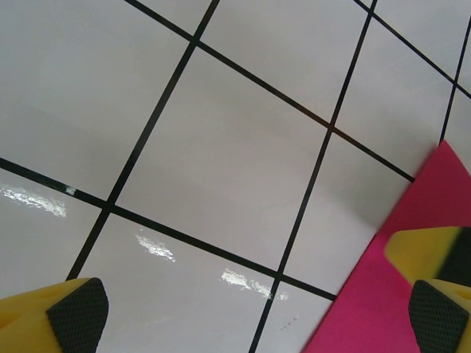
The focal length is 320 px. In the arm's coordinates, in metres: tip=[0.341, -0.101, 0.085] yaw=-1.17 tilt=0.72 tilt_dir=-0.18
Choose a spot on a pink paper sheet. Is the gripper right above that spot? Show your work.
Pink paper sheet: pixel (365, 331)
Where the gripper would land: (192, 261)
Error right in the image ≈ 0.114 m
Error up in the image ≈ -0.052 m
Image right, in the arm's axes = (cos(yaw), sin(yaw)) = (cos(-1.17), sin(-1.17)) = (0.390, -0.921)
Image up, in the arm's axes = (-sin(yaw), cos(yaw)) = (0.921, 0.390)
Move = error right · image right + error up · image up = 0.114 · (0.390, -0.921) + (-0.052) · (0.921, 0.390) = (-0.003, -0.125) m
Target = tip + move = (0.341, -0.101) + (-0.003, -0.125) = (0.338, -0.226) m
Length of the move = √((-0.003)² + (-0.125)²) = 0.125 m
Lined up (within 0.02 m)? 0.125 ≥ 0.02, so no
